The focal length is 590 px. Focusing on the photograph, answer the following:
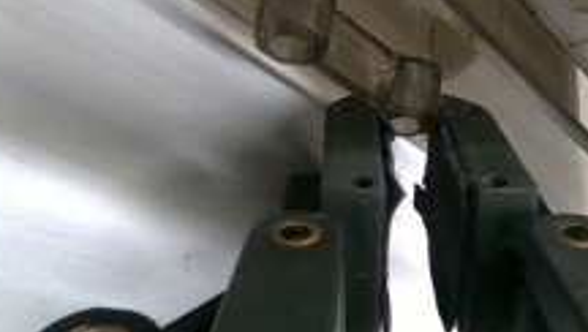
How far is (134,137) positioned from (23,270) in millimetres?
21

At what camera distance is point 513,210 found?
0.074m

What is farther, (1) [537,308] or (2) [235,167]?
(2) [235,167]

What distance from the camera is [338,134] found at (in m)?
0.088

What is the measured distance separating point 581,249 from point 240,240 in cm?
4.8

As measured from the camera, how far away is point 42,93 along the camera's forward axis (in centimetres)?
7.6

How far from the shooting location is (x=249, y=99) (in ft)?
0.317

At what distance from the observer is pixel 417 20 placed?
0.085 meters

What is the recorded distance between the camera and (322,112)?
3.84 inches

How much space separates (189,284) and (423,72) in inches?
1.83

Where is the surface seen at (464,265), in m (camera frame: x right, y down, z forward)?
(0.023, 0.013, 0.078)

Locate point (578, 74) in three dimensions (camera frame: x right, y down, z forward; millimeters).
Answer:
(48, -15, 95)

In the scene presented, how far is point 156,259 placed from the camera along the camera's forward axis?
8.2 cm

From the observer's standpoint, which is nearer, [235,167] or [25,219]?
[25,219]

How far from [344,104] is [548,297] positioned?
1.81 inches

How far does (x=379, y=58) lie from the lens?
91mm

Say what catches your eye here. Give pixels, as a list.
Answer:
- small clear handle (352, 47)
